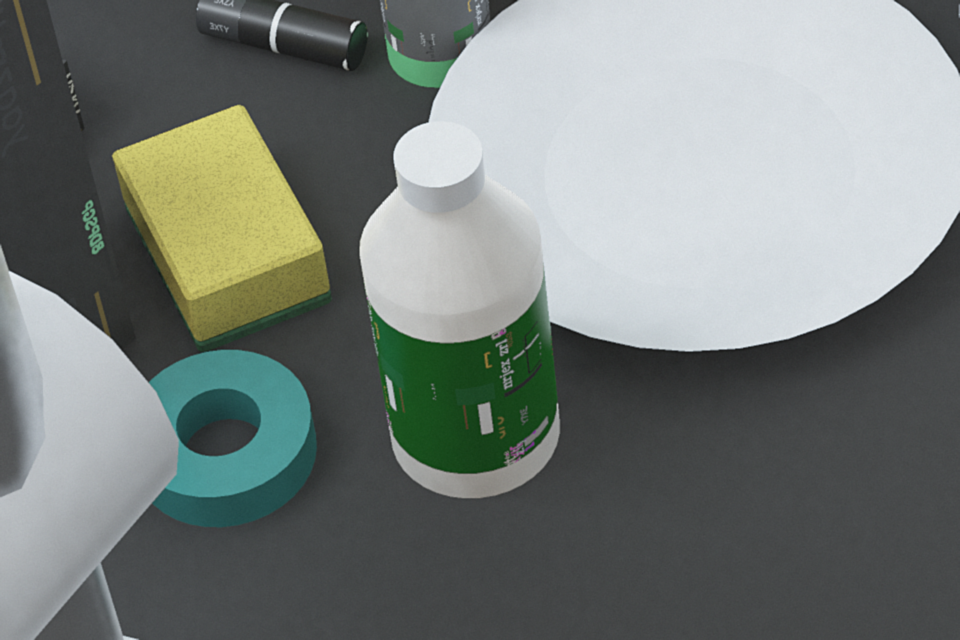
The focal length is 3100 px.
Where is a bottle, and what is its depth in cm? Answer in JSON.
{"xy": [460, 320], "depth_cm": 106.5}
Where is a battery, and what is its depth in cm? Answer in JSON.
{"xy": [286, 30], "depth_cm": 128.2}
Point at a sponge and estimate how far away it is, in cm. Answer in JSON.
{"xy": [222, 228], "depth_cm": 119.3}
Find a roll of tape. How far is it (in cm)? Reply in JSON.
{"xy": [247, 469], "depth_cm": 113.8}
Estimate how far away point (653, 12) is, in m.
1.280
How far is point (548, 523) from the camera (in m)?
1.135
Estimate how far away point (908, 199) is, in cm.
120.2
